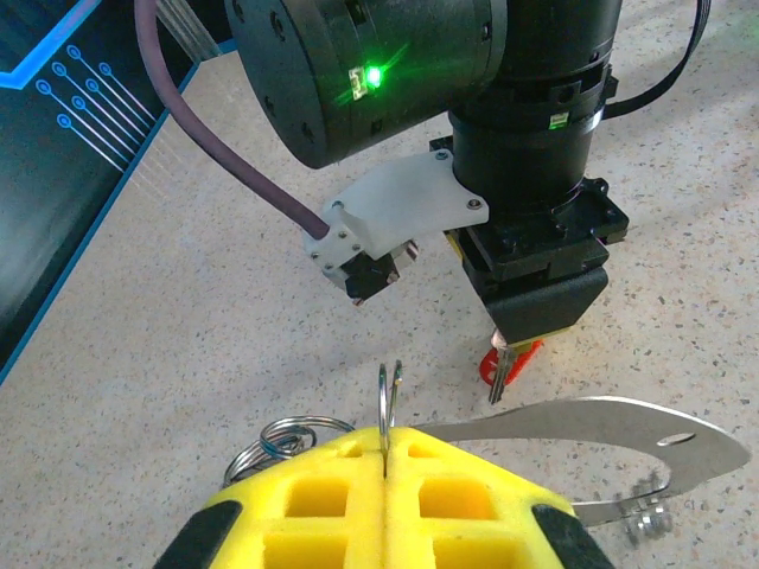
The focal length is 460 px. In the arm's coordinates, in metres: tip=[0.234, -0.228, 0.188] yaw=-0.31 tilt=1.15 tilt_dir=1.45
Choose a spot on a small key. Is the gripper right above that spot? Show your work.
Small key: pixel (506, 356)
Going straight down, the gripper lands at: (528, 552)
Offset right in the image ≈ 0.009 m, ignoring height (the point only appears left of the landing spot because of the viewpoint)
Offset up in the image ≈ 0.091 m
Image right, in the arm's axes = (cos(yaw), sin(yaw)) = (cos(-0.31), sin(-0.31)) = (0.952, -0.305)
Image up, in the arm's axes = (-sin(yaw), cos(yaw)) = (0.305, 0.952)
Move = offset right × image right + offset up × image up = 0.009 × (0.952, -0.305) + 0.091 × (0.305, 0.952) = (0.036, 0.084) m
Goal = tip + move = (0.234, -0.228) + (0.036, 0.084) = (0.270, -0.144) m
Length of the move = √(0.036² + 0.084²) = 0.091 m
Lined up (within 0.02 m)? 0.091 ≥ 0.02, so no
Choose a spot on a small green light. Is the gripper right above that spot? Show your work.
Small green light: pixel (372, 74)
Going straight down, the gripper lands at: (528, 552)
Offset right in the image ≈ 0.012 m, ignoring height (the point only appears left of the landing spot because of the viewpoint)
Offset up in the image ≈ 0.078 m
Image right, in the arm's axes = (cos(yaw), sin(yaw)) = (cos(-0.31), sin(-0.31)) = (0.952, -0.305)
Image up, in the arm's axes = (-sin(yaw), cos(yaw)) = (0.305, 0.952)
Move = offset right × image right + offset up × image up = 0.012 × (0.952, -0.305) + 0.078 × (0.305, 0.952) = (0.035, 0.071) m
Goal = tip + move = (0.234, -0.228) + (0.035, 0.071) = (0.269, -0.157) m
Length of the move = √(0.035² + 0.071²) = 0.079 m
Lined up (within 0.02 m)? 0.079 ≥ 0.02, so no
